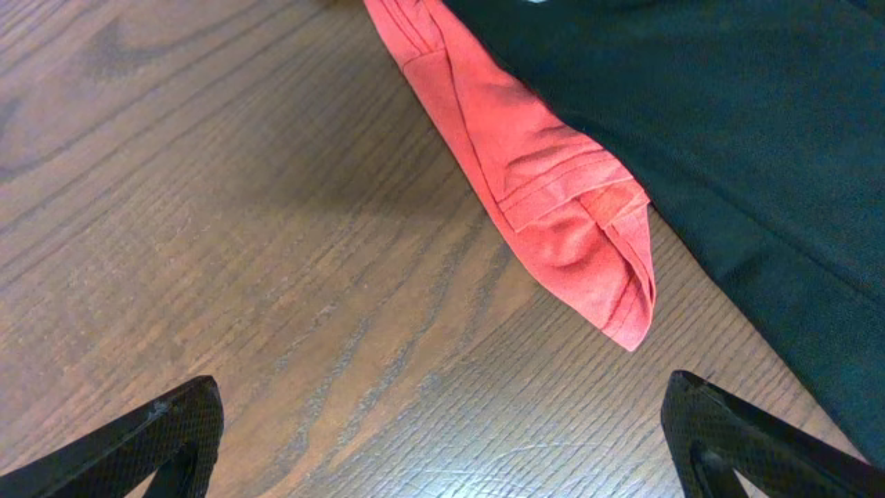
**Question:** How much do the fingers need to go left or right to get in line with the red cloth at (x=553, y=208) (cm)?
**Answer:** right: 5 cm

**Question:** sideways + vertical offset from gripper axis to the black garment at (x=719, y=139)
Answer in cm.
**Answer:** right: 14 cm, up: 3 cm

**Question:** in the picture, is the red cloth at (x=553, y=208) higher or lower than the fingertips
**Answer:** higher

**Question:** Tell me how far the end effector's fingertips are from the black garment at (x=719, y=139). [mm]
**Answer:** 211 mm

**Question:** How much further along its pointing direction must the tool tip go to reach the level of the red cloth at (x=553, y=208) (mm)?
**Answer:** 132 mm

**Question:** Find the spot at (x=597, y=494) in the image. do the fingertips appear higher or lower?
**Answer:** higher

